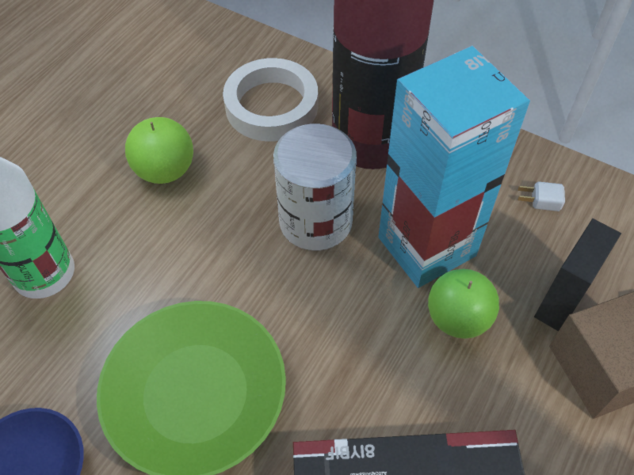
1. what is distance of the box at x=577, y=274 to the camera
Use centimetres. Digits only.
57.7
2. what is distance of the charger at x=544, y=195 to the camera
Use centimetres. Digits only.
71.1
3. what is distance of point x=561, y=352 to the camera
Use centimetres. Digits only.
62.1
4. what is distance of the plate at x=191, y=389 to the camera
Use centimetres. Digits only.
61.7
